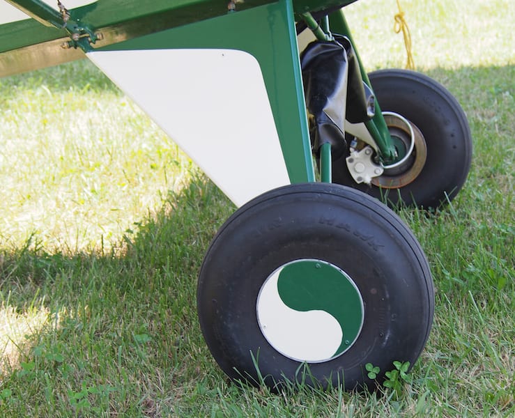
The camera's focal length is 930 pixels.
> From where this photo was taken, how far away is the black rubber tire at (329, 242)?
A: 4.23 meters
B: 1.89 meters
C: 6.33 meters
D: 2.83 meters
B
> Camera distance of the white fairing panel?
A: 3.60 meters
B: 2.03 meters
B
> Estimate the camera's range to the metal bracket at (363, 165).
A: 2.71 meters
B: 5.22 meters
A
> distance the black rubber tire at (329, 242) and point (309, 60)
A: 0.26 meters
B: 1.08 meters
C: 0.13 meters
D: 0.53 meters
D
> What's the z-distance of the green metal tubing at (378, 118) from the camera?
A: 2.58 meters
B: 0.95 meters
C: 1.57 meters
A
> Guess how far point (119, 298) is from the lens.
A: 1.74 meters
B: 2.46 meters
B
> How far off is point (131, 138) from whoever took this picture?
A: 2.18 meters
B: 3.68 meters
B
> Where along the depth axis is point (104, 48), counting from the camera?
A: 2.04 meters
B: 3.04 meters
A
